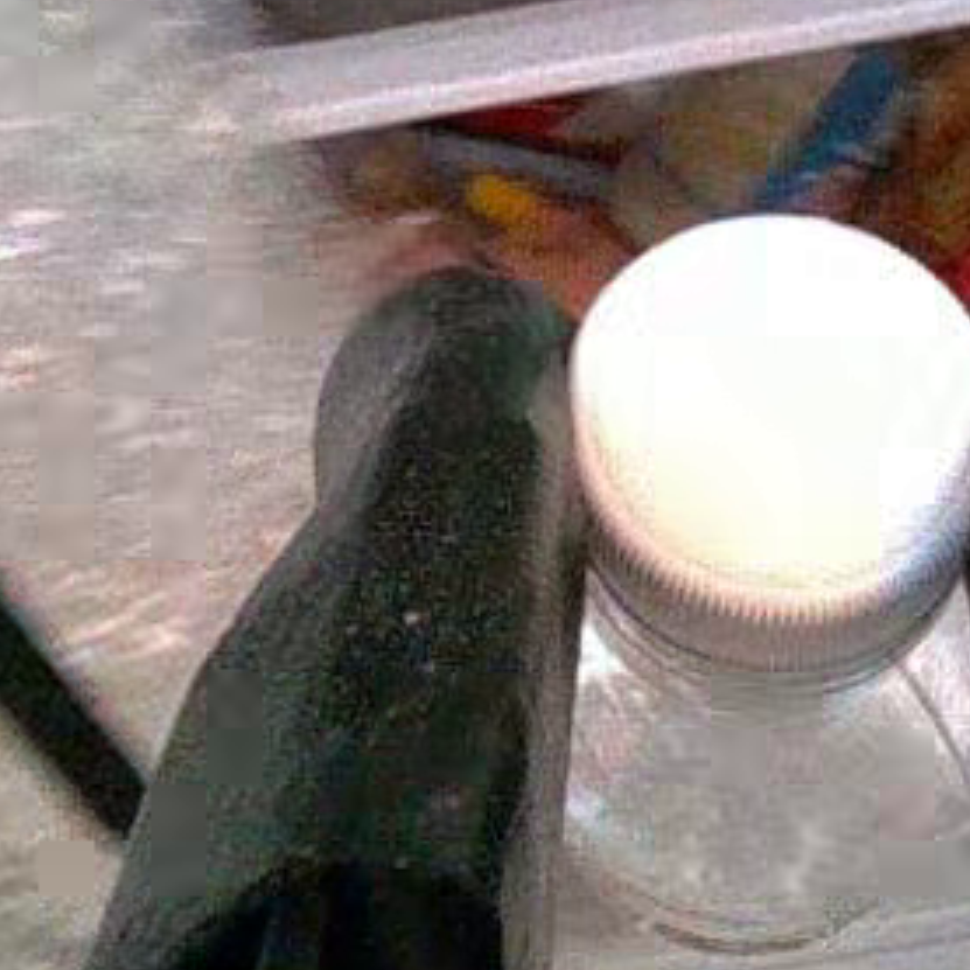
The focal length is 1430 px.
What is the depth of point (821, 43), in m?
0.311
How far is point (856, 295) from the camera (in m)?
0.094
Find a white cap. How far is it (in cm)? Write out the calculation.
Position in the image: (782, 432)
Edges: (784, 215), (784, 681)
Apparent size = 681 - 215 = 466 px
Physical size ~ 3.1 cm
Depth = focal length * physical size / apparent size = 1430 * 3.1 / 466 = 9.5 cm
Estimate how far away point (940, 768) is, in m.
0.109
